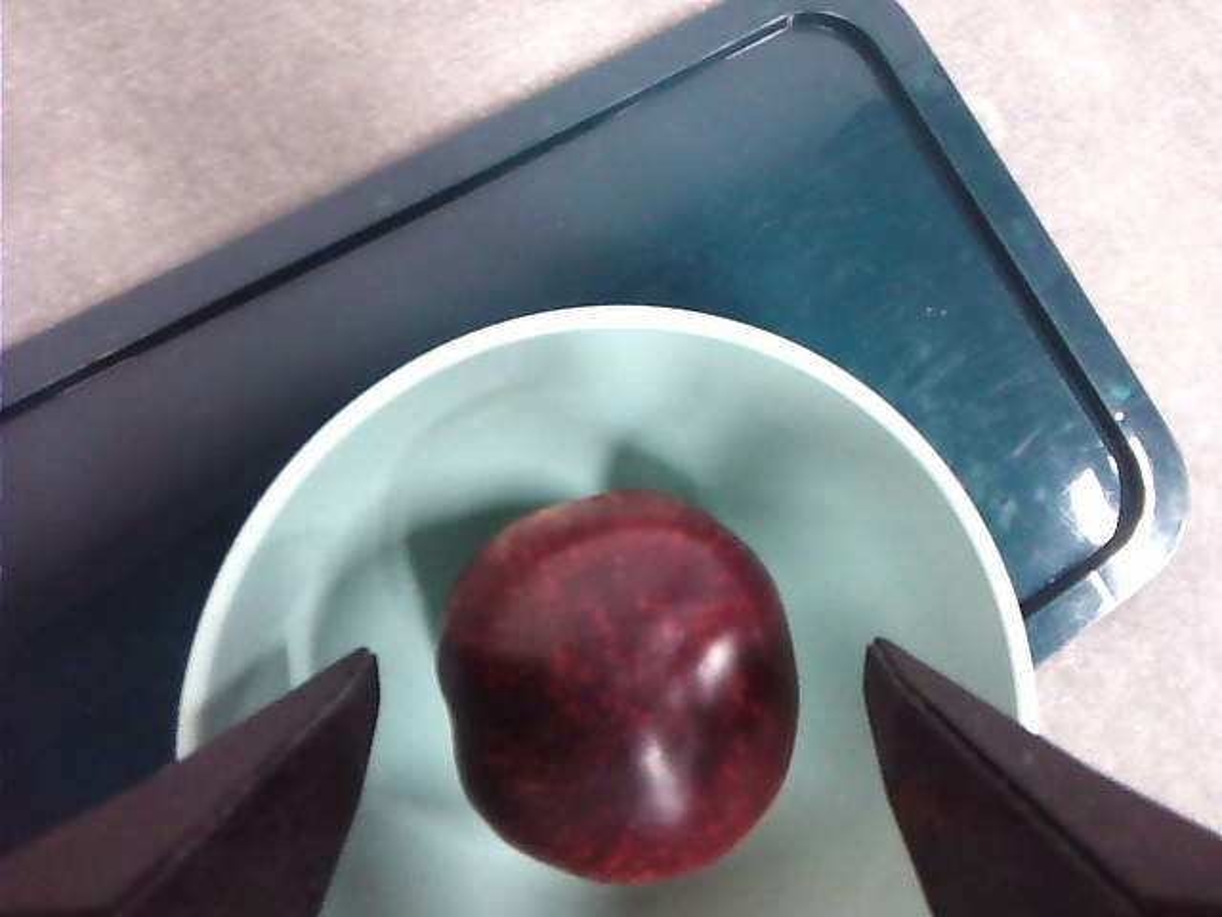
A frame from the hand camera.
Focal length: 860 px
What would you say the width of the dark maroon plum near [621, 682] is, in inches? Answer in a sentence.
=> The real-world width of the dark maroon plum near [621, 682] is close to 2.0 in.
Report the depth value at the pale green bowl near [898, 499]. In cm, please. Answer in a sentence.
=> The pale green bowl near [898, 499] sits 15.3 cm from the camera.
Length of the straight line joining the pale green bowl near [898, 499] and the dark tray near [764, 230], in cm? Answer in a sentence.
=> In the real scene, the pale green bowl near [898, 499] and the dark tray near [764, 230] are separated by 7.8 cm, point to point.
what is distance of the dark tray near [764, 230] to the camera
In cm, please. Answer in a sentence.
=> Looking through the camera, the dark tray near [764, 230] is about 19.9 cm away.
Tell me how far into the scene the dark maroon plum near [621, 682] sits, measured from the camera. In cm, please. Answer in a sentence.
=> The dark maroon plum near [621, 682] lies at roughly 11.5 cm from the camera.
